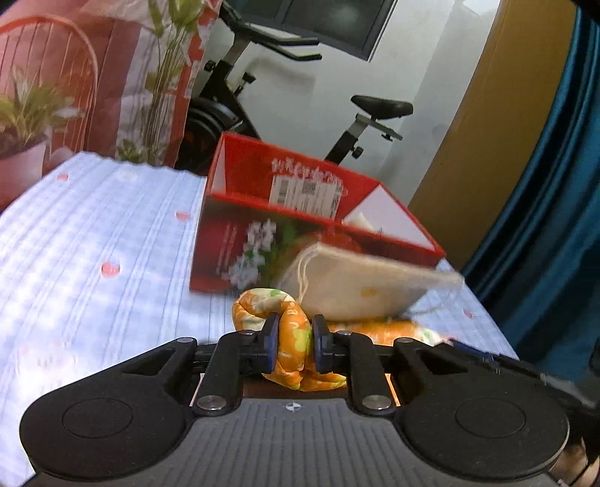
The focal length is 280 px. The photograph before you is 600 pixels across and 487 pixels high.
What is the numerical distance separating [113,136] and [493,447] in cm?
83.5

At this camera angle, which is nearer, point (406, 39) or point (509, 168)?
point (509, 168)

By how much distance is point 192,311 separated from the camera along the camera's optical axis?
0.933 ft

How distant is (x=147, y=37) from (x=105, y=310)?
0.68 m

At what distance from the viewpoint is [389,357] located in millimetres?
93

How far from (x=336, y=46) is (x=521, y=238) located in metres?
1.17

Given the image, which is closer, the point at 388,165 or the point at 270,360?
the point at 270,360

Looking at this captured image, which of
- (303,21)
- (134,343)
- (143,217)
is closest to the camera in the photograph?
(134,343)

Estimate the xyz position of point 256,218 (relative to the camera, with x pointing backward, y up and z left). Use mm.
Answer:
(-261, 33, 36)

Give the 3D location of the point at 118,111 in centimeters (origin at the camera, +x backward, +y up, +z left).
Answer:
(-54.8, 36.9, 45.6)

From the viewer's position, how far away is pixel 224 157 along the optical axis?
1.363 feet

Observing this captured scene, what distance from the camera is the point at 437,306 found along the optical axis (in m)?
0.47

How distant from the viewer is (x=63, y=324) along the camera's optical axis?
0.656 feet

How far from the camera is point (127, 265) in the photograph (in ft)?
0.97

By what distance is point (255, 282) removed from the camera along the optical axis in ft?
1.02

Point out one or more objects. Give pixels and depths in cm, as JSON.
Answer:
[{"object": "exercise bike", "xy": [218, 87], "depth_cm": 95.0}, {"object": "red strawberry box", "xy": [263, 243], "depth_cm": 27.9}, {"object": "checked bedspread", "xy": [113, 232], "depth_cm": 32.8}]

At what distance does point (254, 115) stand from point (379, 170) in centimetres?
68.2

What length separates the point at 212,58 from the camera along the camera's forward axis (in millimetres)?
940
